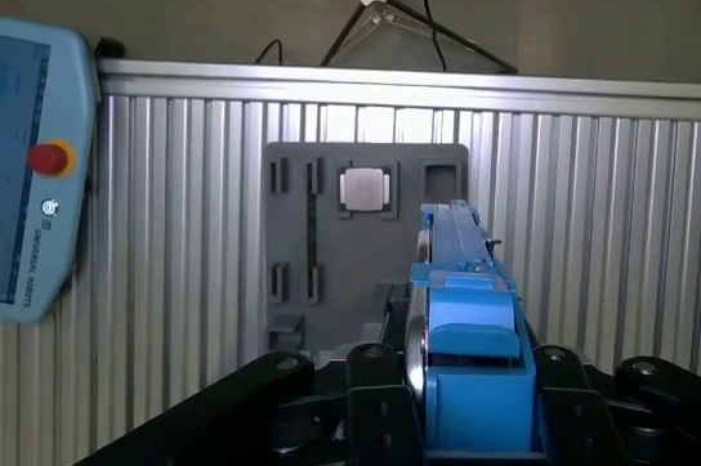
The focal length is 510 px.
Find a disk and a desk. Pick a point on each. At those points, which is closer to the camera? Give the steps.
Disk: pixel (464, 332), depth ≈ 9.9 cm
Desk: pixel (643, 236), depth ≈ 51.7 cm
Depths: 9.9 < 51.7
Closer to the camera: disk
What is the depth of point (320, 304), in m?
0.521
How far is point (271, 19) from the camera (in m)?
1.319
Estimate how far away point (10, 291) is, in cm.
50.0
